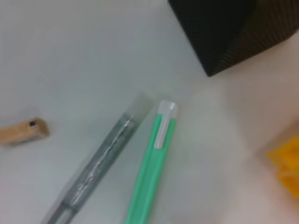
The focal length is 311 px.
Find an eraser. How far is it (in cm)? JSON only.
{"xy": [21, 131], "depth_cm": 22.0}
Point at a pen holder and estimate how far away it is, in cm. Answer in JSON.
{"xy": [227, 26], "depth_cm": 17.5}
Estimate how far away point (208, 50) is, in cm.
21.6
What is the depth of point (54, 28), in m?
0.25
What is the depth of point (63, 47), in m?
0.25
